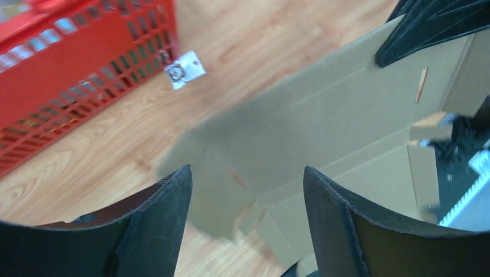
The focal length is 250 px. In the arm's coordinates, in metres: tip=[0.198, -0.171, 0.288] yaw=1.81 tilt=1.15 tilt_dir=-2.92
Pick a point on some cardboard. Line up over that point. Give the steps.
Cardboard: at (330, 121)
Going straight down, the gripper lands at: (243, 185)
Offset right in the picture ≈ 0.074 m
Offset up in the picture ≈ 0.052 m
Picture right, in the arm's axes = (cos(yaw), sin(yaw)) = (cos(1.81), sin(1.81)) = (-0.237, 0.972)
Picture up, in the arm's axes = (-sin(yaw), cos(yaw)) = (-0.972, -0.237)
Move = offset right × picture right + offset up × picture up = 0.074 × (-0.237, 0.972) + 0.052 × (-0.972, -0.237) = (-0.068, 0.060) m
New position = tip + move = (0.198, -0.171) + (-0.068, 0.060) = (0.130, -0.111) m
Distance to move = √((-0.068)² + 0.060²) = 0.091 m
Lined up before the move (within 0.02 m)? 0.091 ≥ 0.02, so no
